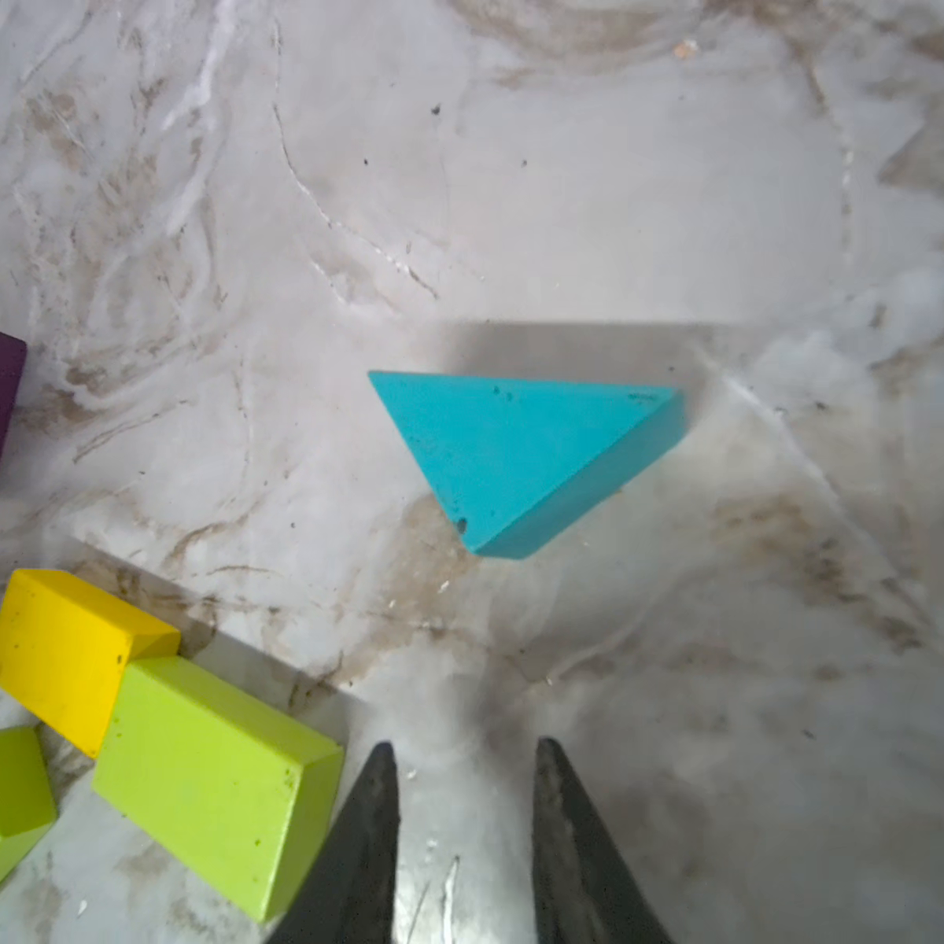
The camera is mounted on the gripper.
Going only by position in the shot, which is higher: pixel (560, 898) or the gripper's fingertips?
the gripper's fingertips

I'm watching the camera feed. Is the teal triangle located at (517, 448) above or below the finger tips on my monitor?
above

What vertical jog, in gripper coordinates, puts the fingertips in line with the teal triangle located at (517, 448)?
up 5.2 cm

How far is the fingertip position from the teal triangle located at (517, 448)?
5.5 cm

